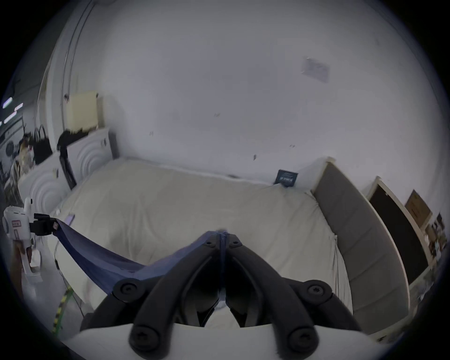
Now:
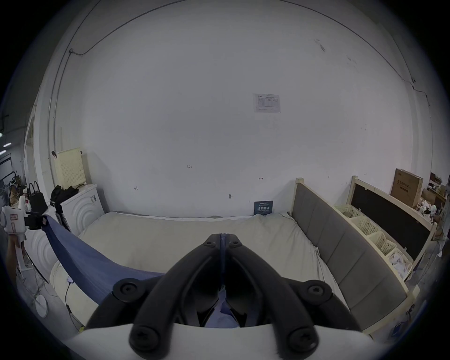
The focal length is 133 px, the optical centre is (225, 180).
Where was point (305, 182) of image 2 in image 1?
[337, 163]
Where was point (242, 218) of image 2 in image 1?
[263, 184]
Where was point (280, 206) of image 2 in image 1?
[304, 182]
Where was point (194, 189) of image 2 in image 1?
[217, 143]
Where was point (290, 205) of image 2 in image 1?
[314, 183]
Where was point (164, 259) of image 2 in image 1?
[171, 213]
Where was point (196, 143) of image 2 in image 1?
[229, 94]
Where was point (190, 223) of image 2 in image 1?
[206, 179]
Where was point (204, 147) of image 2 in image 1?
[236, 99]
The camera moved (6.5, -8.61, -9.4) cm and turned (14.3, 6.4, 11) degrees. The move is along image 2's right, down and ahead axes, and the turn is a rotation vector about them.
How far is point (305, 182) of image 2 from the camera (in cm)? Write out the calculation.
In image 1: (337, 163)
Lens distortion: too large to triangulate
Depth by eye ≈ 112.7 cm
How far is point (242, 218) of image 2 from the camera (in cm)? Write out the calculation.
In image 1: (263, 184)
Lens distortion: small
Without the rotation = (263, 184) rotated by (-14.3, -6.4, -11) degrees = (252, 211)
Parallax in x = 252 − 242 = 10 px
Pixels from centre = 252 − 225 = 27 px
Depth = (focal length × move right − pixels from centre × move ahead) ÷ parallax = (133 × 6.5 − 27 × (-9.4)) ÷ 10 = (864.5 − (-253.8)) ÷ 10 = 1118.3 ÷ 10 = 111.8 cm
